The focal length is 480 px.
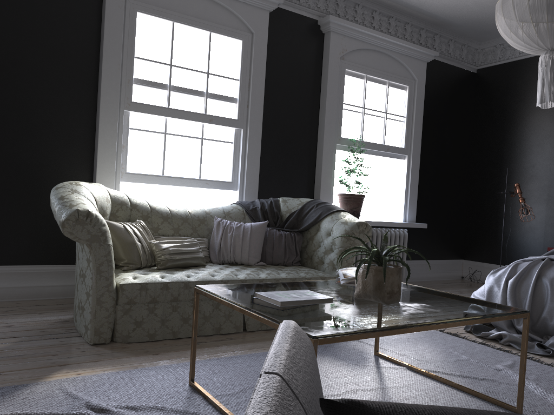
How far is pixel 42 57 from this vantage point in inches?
177

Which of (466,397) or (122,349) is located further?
(122,349)

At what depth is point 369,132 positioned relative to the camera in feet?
21.9

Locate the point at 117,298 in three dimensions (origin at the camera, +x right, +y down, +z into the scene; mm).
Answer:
(-1127, 573, 3393)

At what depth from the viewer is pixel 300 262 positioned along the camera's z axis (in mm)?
4941

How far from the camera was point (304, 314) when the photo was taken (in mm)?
2117

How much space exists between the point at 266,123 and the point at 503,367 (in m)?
3.76

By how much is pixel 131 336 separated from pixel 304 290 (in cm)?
162

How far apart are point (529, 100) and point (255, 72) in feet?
14.4

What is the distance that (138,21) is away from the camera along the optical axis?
4.87 metres

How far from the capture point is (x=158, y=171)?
16.8 feet

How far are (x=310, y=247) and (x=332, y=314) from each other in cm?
269

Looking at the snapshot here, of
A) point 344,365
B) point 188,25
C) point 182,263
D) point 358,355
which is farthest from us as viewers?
point 188,25

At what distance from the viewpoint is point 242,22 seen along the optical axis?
5503 mm

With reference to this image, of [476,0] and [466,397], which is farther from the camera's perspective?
[476,0]

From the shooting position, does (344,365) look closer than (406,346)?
Yes

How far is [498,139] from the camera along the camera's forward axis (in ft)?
25.0

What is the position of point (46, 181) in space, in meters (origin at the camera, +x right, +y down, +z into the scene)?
(-2.19, -0.34, 4.57)

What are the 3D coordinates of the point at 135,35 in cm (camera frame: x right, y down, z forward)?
(-143, -183, 485)

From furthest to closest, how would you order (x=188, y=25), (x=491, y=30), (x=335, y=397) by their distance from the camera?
(x=491, y=30), (x=188, y=25), (x=335, y=397)

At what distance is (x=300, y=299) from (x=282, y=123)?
162 inches

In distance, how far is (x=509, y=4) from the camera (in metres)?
3.28

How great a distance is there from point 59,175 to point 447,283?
5707 millimetres
